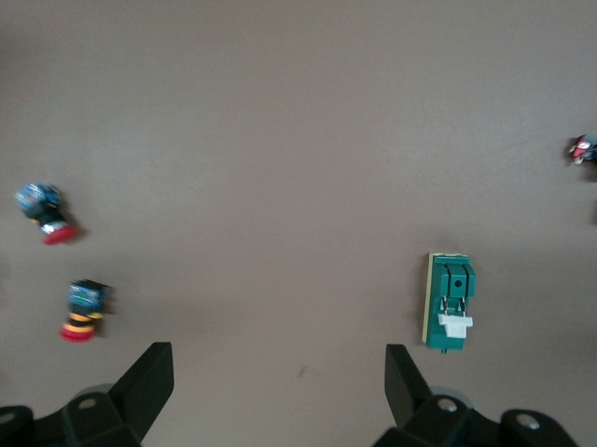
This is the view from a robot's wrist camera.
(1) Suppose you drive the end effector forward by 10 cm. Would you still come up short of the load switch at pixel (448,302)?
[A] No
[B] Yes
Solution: [B]
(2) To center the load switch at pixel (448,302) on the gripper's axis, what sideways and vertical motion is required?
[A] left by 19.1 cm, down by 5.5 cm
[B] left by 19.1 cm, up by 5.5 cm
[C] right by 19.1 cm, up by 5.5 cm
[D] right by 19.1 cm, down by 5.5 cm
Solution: [D]
